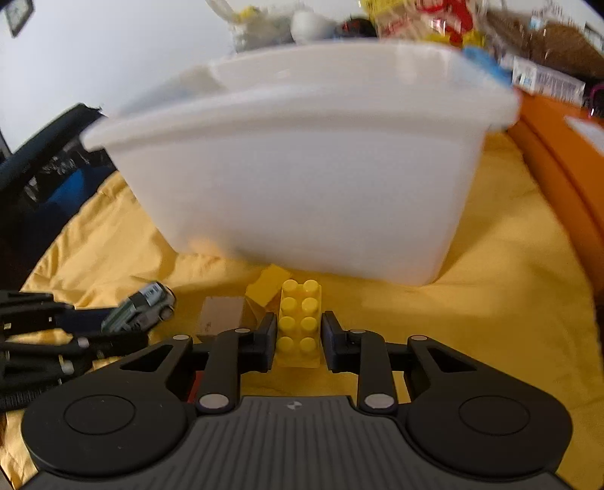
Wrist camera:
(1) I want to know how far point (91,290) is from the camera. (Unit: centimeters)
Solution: The camera is 21.8 centimeters from point (91,290).
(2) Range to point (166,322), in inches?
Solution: The camera is 7.4 inches from point (166,322).
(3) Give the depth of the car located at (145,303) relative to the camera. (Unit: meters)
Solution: 0.159 meters from the camera.
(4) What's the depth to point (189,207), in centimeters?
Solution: 18.2 centimeters or so.
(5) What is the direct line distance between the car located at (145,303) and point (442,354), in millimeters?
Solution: ~166 millimeters
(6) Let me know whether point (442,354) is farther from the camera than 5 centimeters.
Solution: yep
